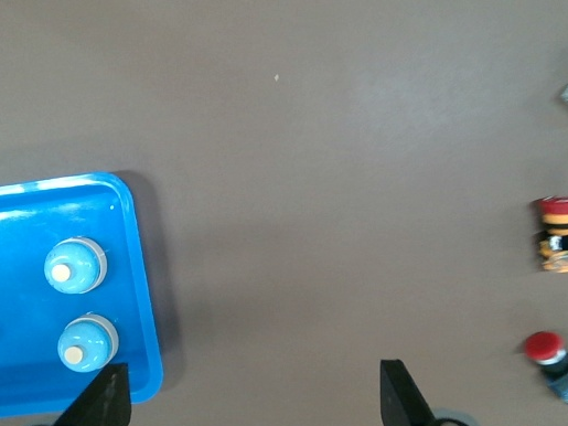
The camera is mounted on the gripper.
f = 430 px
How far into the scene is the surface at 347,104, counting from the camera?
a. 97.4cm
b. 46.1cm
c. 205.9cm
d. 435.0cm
b.
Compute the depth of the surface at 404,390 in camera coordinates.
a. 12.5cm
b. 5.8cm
a.
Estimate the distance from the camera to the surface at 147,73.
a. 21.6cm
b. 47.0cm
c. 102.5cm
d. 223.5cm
b.
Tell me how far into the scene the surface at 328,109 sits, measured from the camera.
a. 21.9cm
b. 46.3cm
b.
